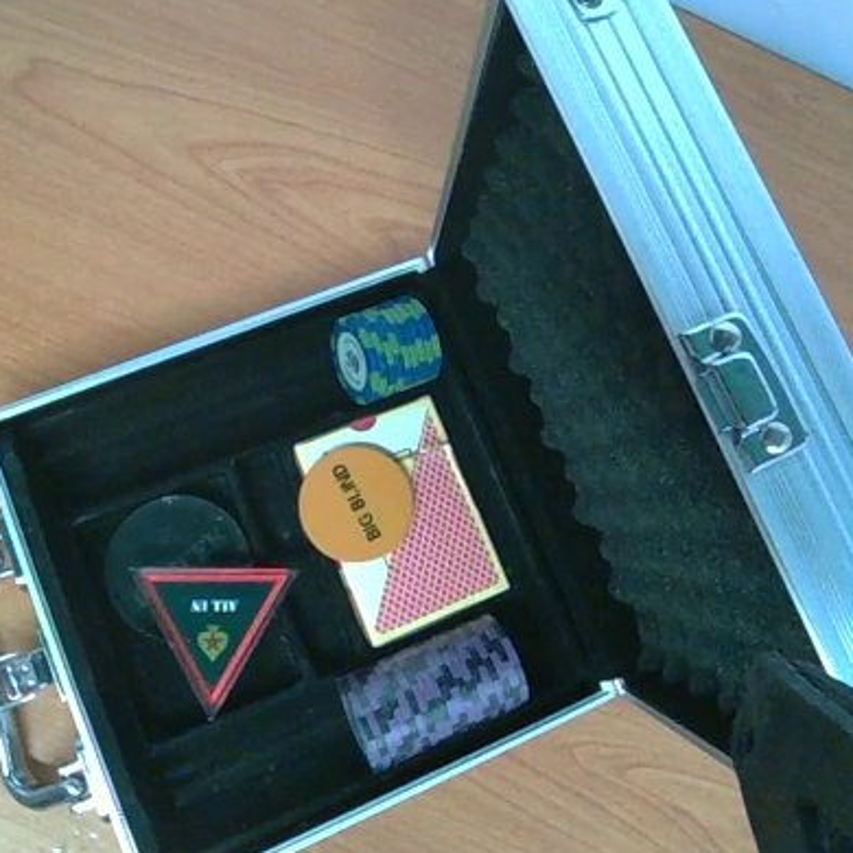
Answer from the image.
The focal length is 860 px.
Fingertips: closer than 200 mm to the black-red triangle at [217, 631]? (yes/no)
Answer: No.
Is the pink-white card pack at [436, 545] left or right of the robot hand?
Answer: Right.
I'm trying to aim at the case at [200, 786] — tell me the sideways and up/down shift. Give it in mm.
Answer: 59 mm left, then 226 mm down.
What's the sideways correction so the jaws line up with the orange disc at [361, 504] in mm?
Answer: 8 mm right.
